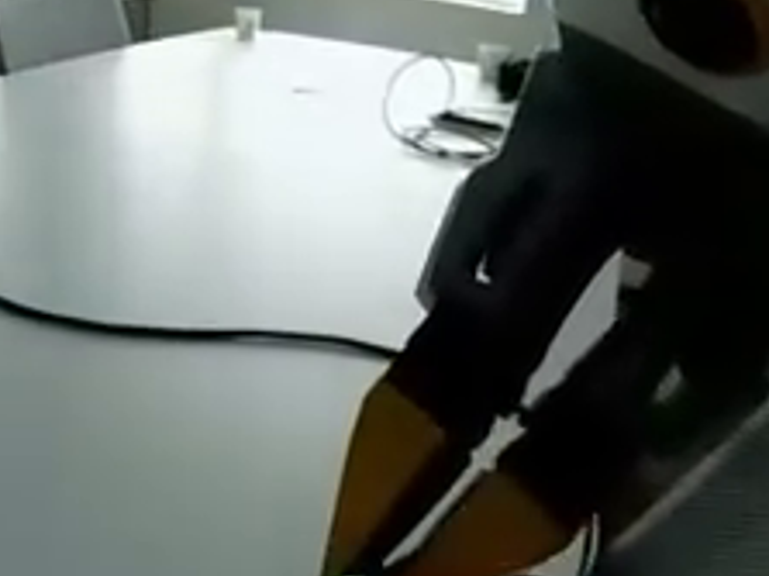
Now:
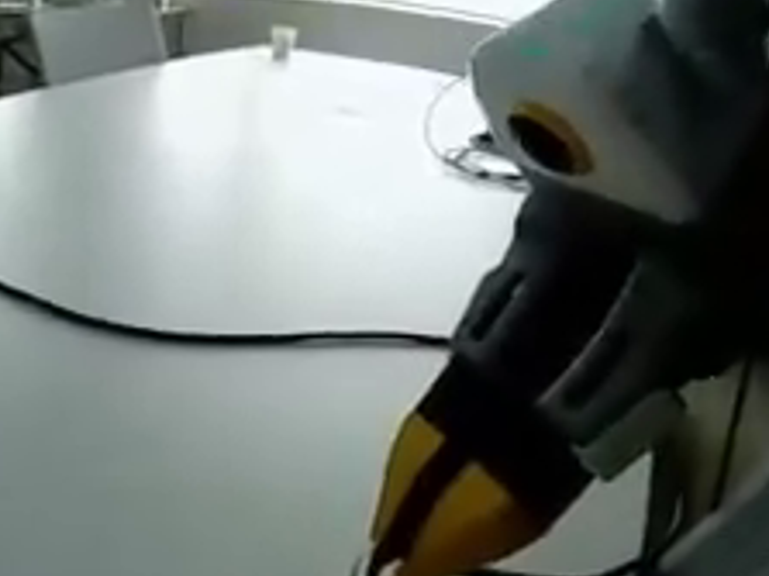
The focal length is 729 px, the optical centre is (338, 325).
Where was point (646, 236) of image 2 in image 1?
moved
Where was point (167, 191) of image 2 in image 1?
[123, 177]
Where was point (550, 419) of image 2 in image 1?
moved
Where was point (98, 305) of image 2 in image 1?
[50, 297]
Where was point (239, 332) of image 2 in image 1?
[189, 320]
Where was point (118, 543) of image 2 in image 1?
[61, 538]
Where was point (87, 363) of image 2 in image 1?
[36, 356]
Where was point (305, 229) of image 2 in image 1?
[261, 213]
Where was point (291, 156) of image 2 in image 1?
[251, 139]
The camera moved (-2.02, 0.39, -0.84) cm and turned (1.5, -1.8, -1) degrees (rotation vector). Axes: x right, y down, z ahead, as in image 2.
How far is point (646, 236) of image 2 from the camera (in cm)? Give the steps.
Same point in image 1: it moved, so can't triangulate
Estimated depth ≈ 19.3 cm
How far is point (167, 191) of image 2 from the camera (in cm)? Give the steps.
Same point in image 1: (123, 177)
Lens distortion: too large to triangulate
Estimated depth ≈ 84.9 cm
